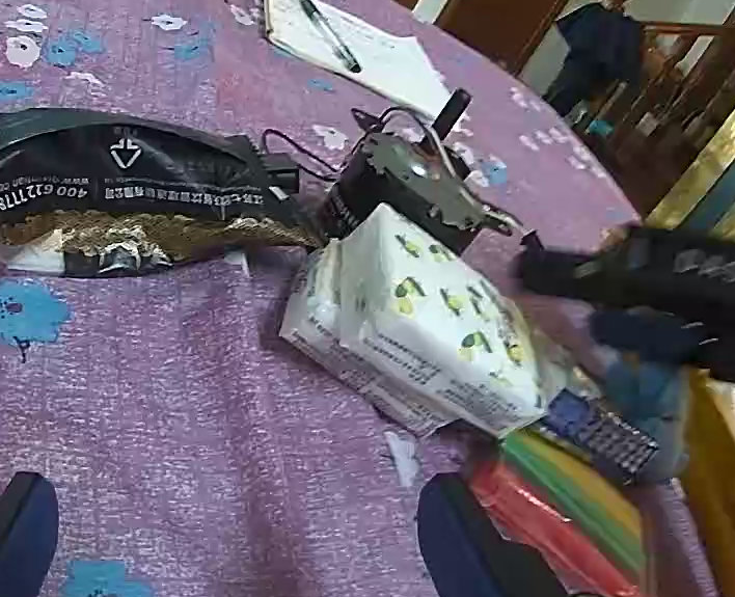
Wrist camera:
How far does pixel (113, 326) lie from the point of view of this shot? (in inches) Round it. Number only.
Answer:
7
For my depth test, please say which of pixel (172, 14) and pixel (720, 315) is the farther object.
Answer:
pixel (172, 14)
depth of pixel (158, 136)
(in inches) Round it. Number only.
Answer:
7
